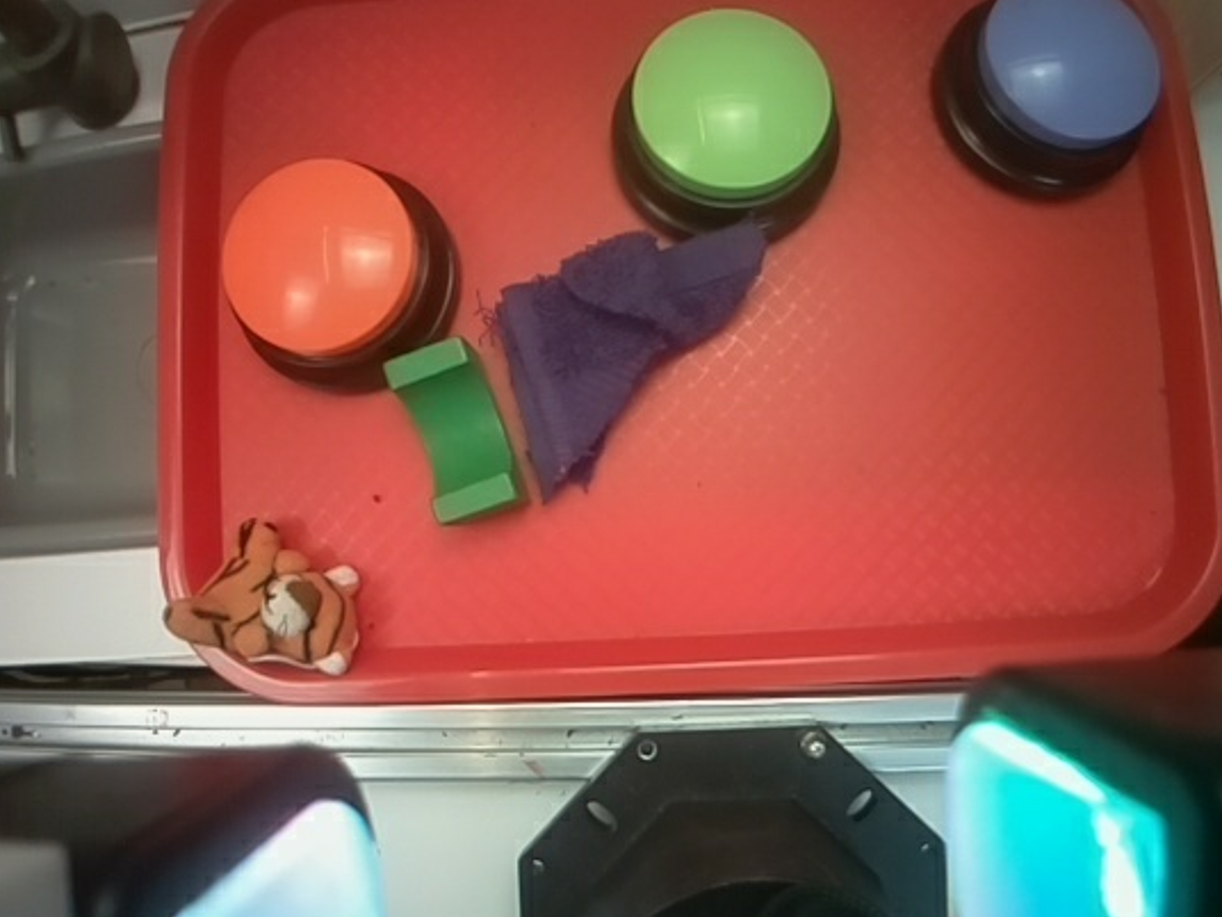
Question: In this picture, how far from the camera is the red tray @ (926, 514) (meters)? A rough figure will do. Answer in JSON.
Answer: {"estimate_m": 0.29}

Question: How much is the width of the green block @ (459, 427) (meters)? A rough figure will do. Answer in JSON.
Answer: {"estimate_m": 0.03}

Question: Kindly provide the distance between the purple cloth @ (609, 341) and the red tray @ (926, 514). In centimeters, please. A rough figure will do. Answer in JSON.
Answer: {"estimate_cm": 14}

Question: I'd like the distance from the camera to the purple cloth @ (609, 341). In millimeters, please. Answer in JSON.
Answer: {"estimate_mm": 268}

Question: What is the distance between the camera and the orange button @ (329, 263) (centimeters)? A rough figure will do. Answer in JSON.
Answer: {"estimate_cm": 25}

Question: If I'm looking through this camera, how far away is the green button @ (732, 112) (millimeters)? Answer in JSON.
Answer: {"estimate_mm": 256}

